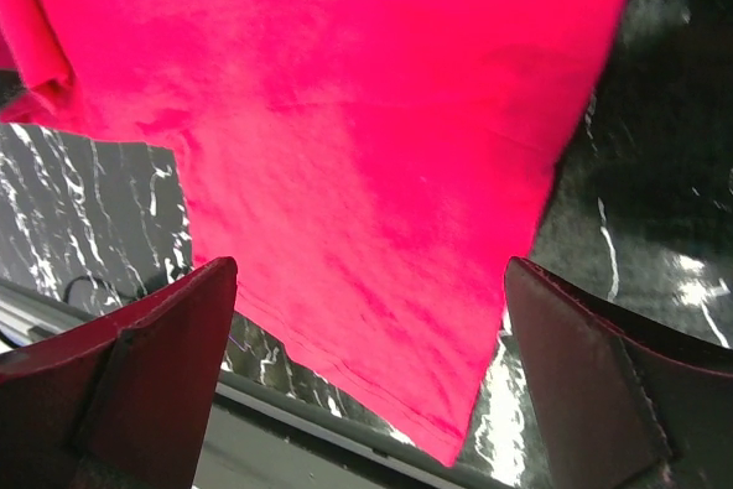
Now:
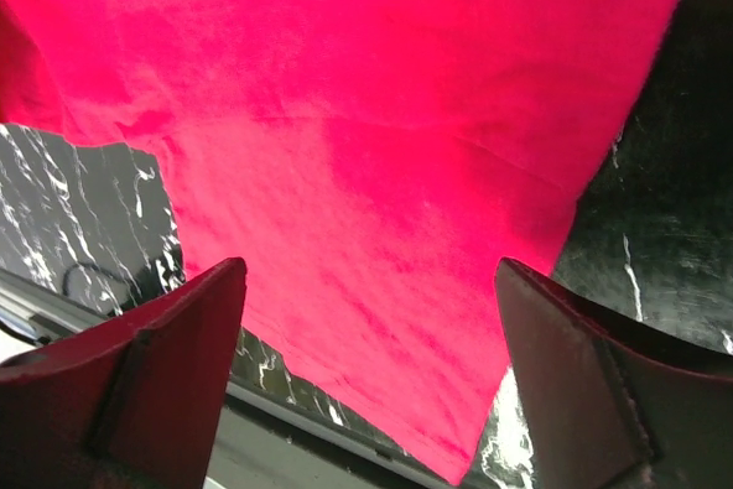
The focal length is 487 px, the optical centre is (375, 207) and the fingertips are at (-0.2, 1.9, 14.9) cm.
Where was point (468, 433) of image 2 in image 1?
[460, 408]
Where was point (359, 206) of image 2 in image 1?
[362, 185]
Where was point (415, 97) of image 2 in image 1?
[415, 80]
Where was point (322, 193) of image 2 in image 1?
[328, 176]
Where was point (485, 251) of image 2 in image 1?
[476, 220]
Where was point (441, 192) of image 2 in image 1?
[437, 166]
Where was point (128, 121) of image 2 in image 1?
[148, 120]
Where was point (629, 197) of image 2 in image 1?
[602, 162]
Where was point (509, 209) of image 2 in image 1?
[496, 178]
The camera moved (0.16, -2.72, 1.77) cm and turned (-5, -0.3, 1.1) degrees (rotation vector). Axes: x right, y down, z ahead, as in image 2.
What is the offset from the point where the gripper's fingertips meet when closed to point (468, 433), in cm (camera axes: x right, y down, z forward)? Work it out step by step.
In image 1: (460, 408)
Lens distortion: small
Without the rotation = (460, 408) rotated by (5, 0.3, -1.1) degrees = (463, 358)
Disparity in y = 358 - 433 = -75 px
Pixels from centre = 358 - 207 = 151 px
Depth = (focal length * move down - pixels from centre * move ahead) / disparity = (487 * (-2.72) - 151 * 1.77) / (-75) = (-1324.64 - 267.27) / (-75) = -1591.91 / (-75) = 21.2 cm
Right of the camera = (x - centre x) * depth / focal length = (468 - 375) * 21.2 / 487 = 4.0 cm
Down from the camera = (y - centre y) * depth / focal length = (433 - 207) * 21.2 / 487 = 9.8 cm
Offset = (right, down, depth) - fingertips = (4.0, 9.8, 21.2) - (-0.2, 1.9, 14.9) = (4.2, 7.9, 6.3) cm
Between the fingers? no
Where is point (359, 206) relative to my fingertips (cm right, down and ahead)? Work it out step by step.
In image 1: (362, 185)
Lens distortion: small
Without the rotation = (362, 185) rotated by (5, 0.3, -1.1) degrees = (364, 142)
Disparity in y = 142 - 206 = -64 px
Pixels from centre = 142 - 207 = -65 px
Depth = (focal length * move down - pixels from centre * move ahead) / disparity = (487 * (-2.72) - (-65) * 1.77) / (-64) = (-1324.64 - (-115.05)) / (-64) = -1209.59 / (-64) = 18.9 cm
Right of the camera = (x - centre x) * depth / focal length = (359 - 375) * 18.9 / 487 = -0.6 cm
Down from the camera = (y - centre y) * depth / focal length = (206 - 207) * 18.9 / 487 = 0.0 cm
Offset = (right, down, depth) - fingertips = (-0.6, 0.0, 18.9) - (-0.2, 1.9, 14.9) = (-0.4, -1.9, 4.0) cm
Between the fingers? no
